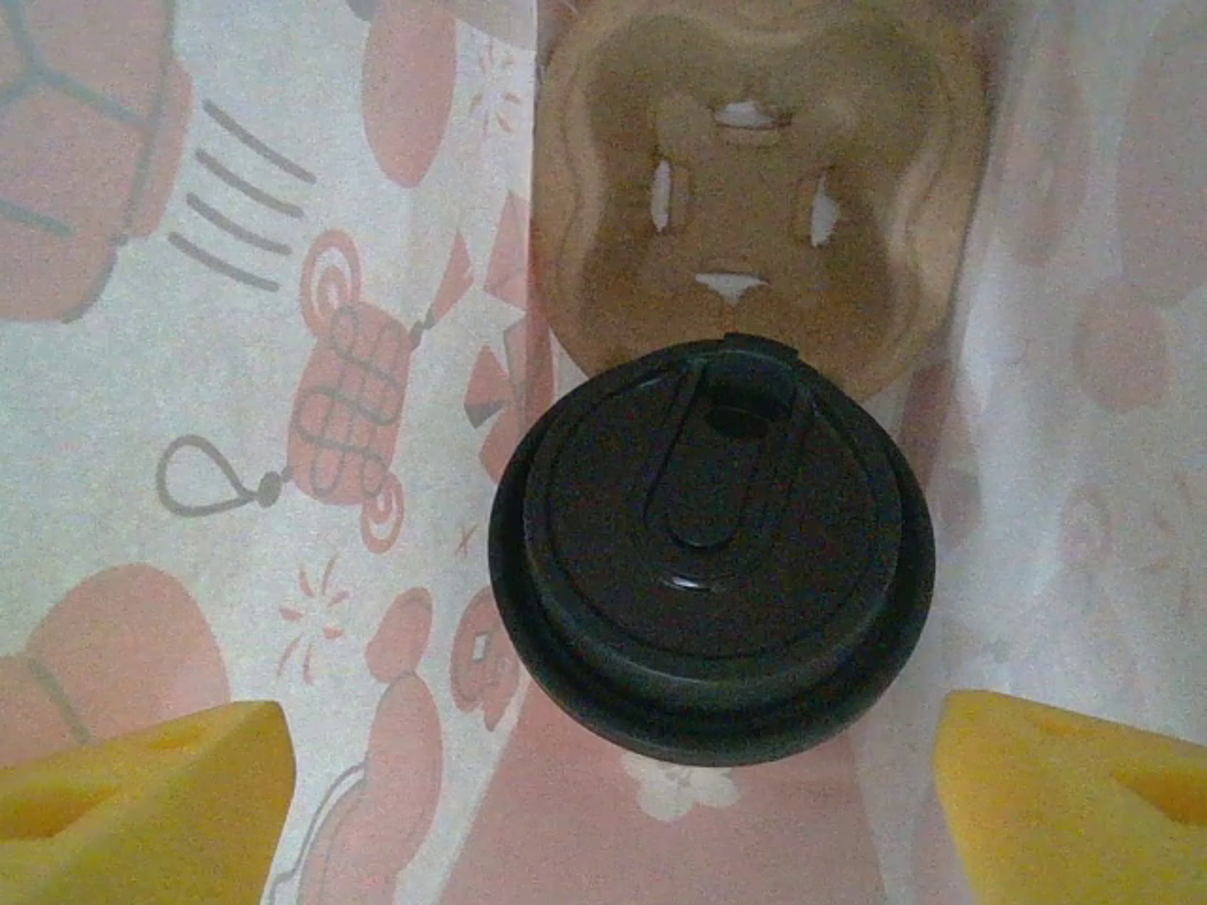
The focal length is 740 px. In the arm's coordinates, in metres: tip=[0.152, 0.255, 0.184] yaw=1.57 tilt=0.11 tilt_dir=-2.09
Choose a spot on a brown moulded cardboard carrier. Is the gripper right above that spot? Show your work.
Brown moulded cardboard carrier: pixel (774, 149)
Spot straight below the gripper: (638, 528)
Error right in the image ≈ 0.035 m
Error up in the image ≈ 0.068 m
Image right, in the arm's axes = (cos(yaw), sin(yaw)) = (cos(1.57), sin(1.57)) = (0.001, 1.000)
Image up, in the arm's axes = (-sin(yaw), cos(yaw)) = (-1.000, 0.001)
Move = error right · image right + error up · image up = 0.035 · (0.001, 1.000) + 0.068 · (-1.000, 0.001) = (-0.068, 0.035) m
New position = tip + move = (0.152, 0.255) + (-0.068, 0.035) = (0.084, 0.290) m
Length of the move = √((-0.068)² + 0.035²) = 0.076 m
Lined up (within 0.02 m)? 0.076 ≥ 0.02, so no
